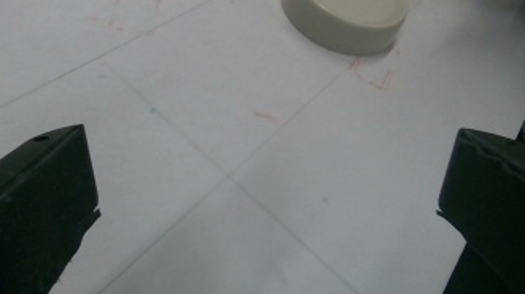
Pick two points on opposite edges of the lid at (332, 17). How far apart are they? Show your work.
Real size ≈ 7.5 cm
Endpoints: (288, 17), (404, 17)
Size in the image = 404 − 288 = 116 px
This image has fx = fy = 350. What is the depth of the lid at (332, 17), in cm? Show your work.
Distance = focal length × real size ÷ size in the image = 350 × 7.5 ÷ 116 = 22.6 cm
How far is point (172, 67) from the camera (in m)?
0.185
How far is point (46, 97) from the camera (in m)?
0.159
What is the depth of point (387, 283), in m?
0.154
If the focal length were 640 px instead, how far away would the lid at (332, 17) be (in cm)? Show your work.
Distance = focal length × real size ÷ size in the image = 640 × 7.5 ÷ 116 = 41.4 cm
